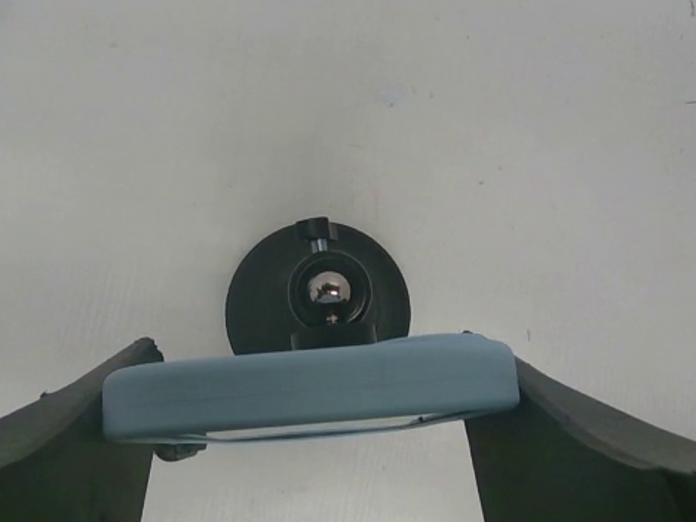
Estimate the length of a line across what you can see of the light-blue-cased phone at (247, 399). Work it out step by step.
Actual size ~ 7.5 cm
Edges: (102, 414), (517, 372)
Size in the image = sqrt((517 - 102)**2 + (414 - 372)**2) = 417 px
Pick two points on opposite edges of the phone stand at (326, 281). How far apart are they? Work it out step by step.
Actual size ~ 10.4 cm
Edges: (229, 290), (400, 276)
Size in the image = sqrt((400 - 229)**2 + (290 - 276)**2) = 172 px
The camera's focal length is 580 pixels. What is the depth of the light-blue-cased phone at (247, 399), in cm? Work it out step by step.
Depth = focal length * actual size / size in the image = 580 * 7.5 / 417 = 10.4 cm
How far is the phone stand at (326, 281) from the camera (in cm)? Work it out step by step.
Depth = focal length * actual size / size in the image = 580 * 10.4 / 172 = 35.1 cm
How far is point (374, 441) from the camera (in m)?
0.352
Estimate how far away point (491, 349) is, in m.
0.103
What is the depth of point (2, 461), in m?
0.075
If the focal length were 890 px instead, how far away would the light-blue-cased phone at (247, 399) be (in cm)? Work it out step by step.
Depth = focal length * actual size / size in the image = 890 * 7.5 / 417 = 16.0 cm
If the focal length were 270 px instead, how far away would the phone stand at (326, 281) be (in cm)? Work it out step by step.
Depth = focal length * actual size / size in the image = 270 * 10.4 / 172 = 16.3 cm
